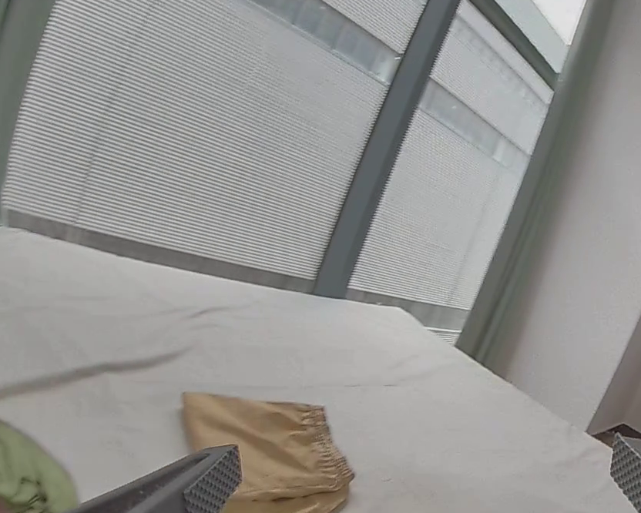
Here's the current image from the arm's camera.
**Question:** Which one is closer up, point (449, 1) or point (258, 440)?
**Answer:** Point (258, 440) is nearer the lens.

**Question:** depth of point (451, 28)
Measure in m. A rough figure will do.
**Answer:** About 1.7 m.

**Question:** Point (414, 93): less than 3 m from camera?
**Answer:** Yes

